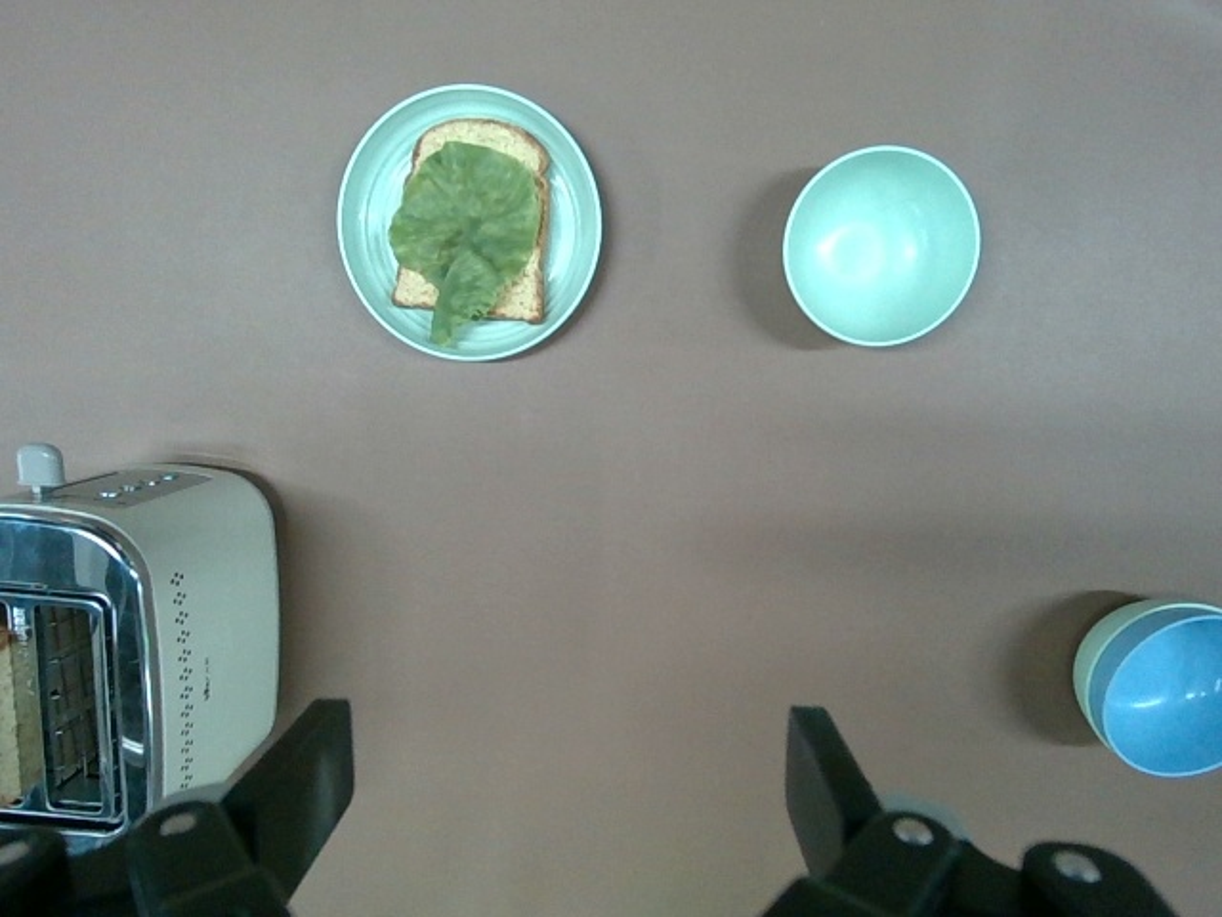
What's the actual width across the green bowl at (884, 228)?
13.3 cm.

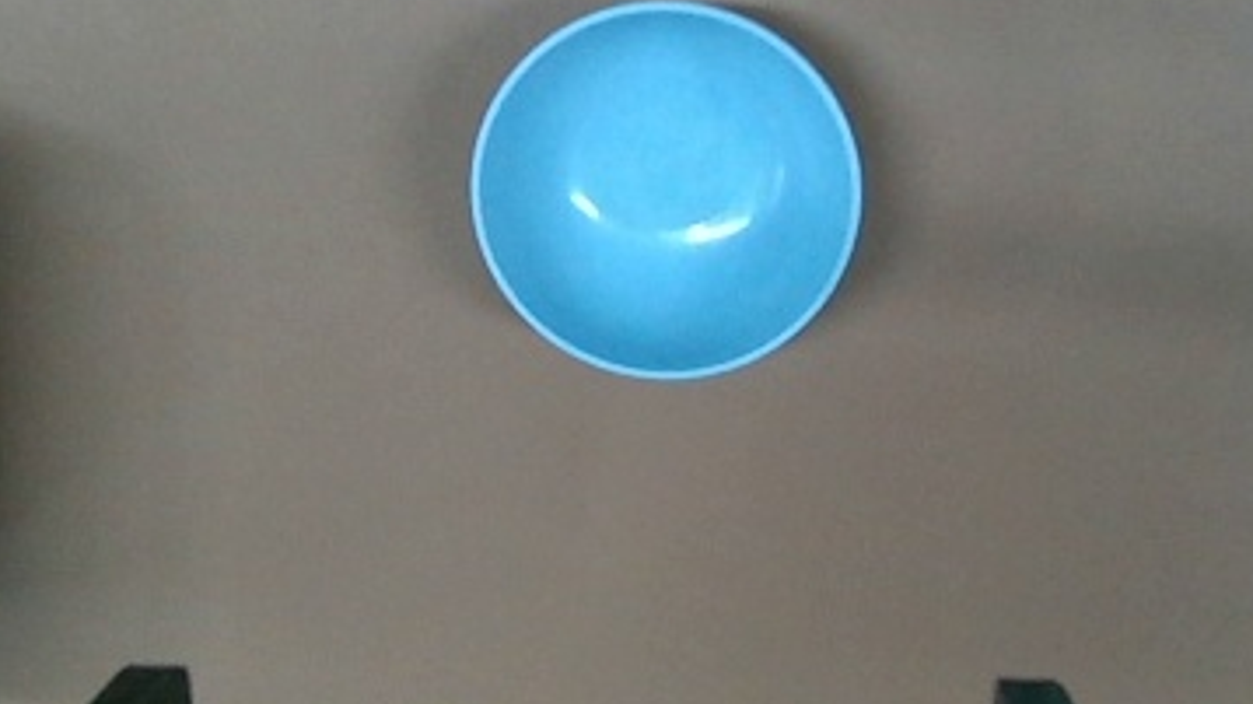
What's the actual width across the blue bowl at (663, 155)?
13.7 cm.

